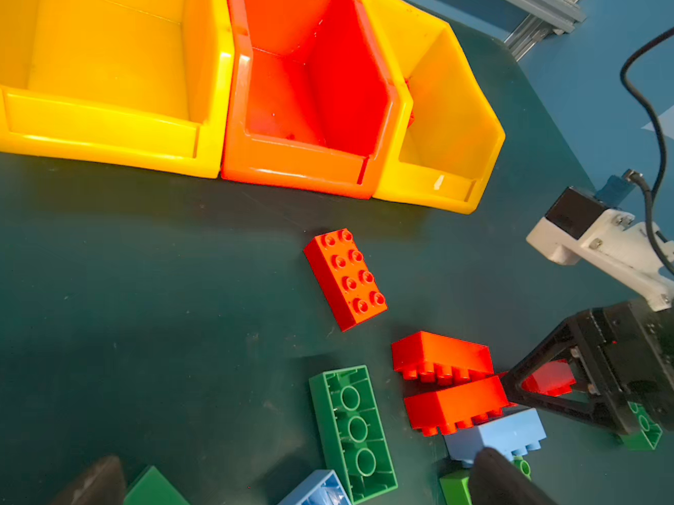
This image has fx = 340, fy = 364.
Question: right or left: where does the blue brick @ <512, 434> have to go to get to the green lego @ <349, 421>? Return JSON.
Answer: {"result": "left"}

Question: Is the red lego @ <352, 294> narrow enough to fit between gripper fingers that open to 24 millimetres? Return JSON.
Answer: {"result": false}

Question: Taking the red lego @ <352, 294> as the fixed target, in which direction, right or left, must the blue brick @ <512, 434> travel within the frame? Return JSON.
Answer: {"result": "left"}

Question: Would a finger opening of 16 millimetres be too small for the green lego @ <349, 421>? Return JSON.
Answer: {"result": true}

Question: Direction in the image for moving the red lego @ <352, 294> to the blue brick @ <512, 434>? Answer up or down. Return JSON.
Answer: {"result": "down"}

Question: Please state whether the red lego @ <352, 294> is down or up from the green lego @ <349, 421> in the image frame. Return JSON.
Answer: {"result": "up"}

